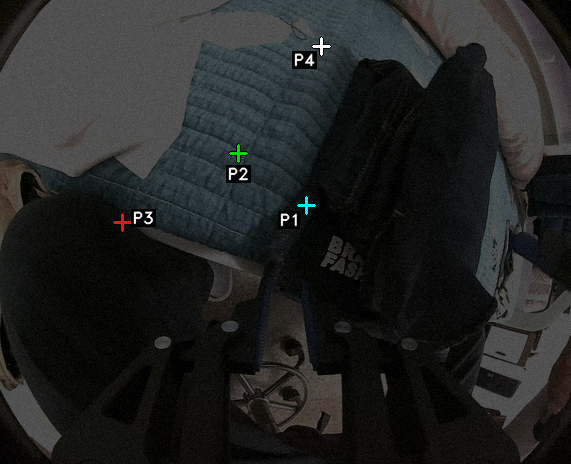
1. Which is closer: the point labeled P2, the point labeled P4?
the point labeled P2
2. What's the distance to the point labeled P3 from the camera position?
123 mm
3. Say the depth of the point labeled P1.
164 mm
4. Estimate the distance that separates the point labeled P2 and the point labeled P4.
177 mm
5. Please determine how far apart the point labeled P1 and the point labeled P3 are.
136 mm
